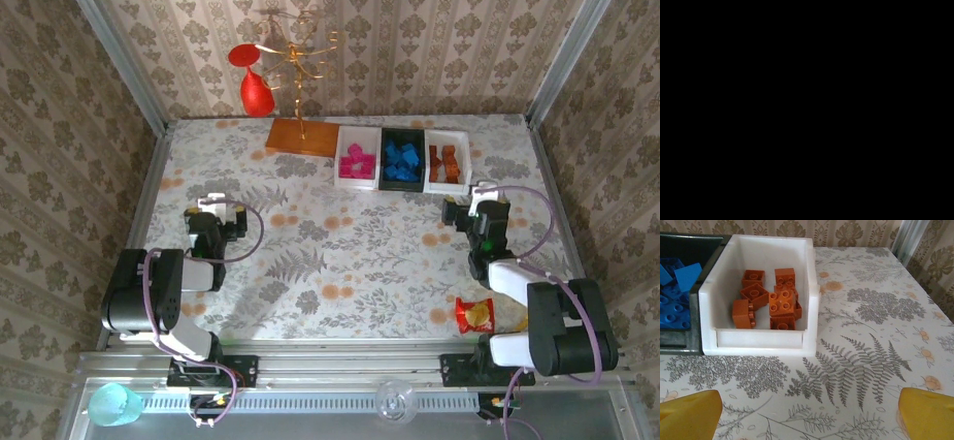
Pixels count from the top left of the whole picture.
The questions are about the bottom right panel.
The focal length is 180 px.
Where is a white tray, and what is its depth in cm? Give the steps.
Pixel: (758, 340)
Endpoints: (698, 294), (820, 296)
Apparent size = √((820 - 698)² + (296 - 294)²) = 122 px
True size ≈ 12.2 cm
Distance from the camera = focal length × true size / apparent size = 180 × 12.2 / 122 = 18.0 cm
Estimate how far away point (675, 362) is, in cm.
21.2
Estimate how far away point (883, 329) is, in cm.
26.7
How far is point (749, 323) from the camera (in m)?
0.232
